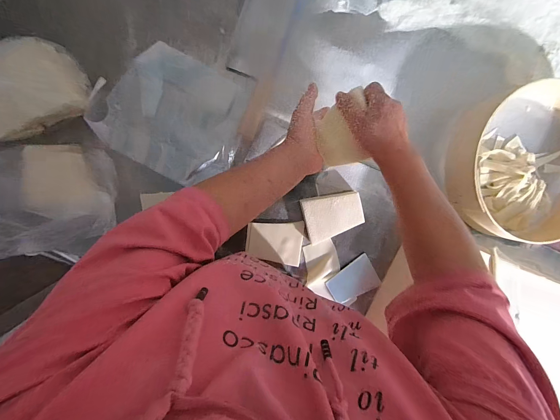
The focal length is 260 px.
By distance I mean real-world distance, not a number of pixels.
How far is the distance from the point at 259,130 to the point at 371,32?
28.7 centimetres

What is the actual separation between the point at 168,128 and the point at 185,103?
56 millimetres

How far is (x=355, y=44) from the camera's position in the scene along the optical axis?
507 millimetres

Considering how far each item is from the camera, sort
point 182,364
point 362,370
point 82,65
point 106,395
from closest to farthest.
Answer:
point 106,395 < point 182,364 < point 362,370 < point 82,65

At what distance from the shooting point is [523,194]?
533 millimetres

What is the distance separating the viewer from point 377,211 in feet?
1.777

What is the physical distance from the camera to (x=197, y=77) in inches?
19.09

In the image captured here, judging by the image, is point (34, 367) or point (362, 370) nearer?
point (34, 367)

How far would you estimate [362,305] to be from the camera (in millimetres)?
587

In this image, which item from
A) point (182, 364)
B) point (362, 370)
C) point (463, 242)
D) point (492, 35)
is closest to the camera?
point (182, 364)

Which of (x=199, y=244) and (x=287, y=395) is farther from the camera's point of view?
(x=199, y=244)

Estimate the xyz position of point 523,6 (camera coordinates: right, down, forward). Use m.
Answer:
(0.474, -0.396, 0.508)

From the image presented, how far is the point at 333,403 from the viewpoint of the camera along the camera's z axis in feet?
0.649

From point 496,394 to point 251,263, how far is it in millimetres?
258

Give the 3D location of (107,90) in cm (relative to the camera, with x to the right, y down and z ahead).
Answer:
(-31.0, -21.6, 47.0)

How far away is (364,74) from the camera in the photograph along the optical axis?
1.692ft

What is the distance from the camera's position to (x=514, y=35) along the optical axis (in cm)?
51.4

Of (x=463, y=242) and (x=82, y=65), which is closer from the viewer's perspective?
(x=463, y=242)

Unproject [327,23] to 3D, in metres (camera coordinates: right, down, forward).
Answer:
(0.088, -0.349, 0.490)

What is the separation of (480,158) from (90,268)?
676 mm

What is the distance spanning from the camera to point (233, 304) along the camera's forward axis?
0.869 ft

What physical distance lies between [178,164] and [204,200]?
0.736 feet

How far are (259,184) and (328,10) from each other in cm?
38.7
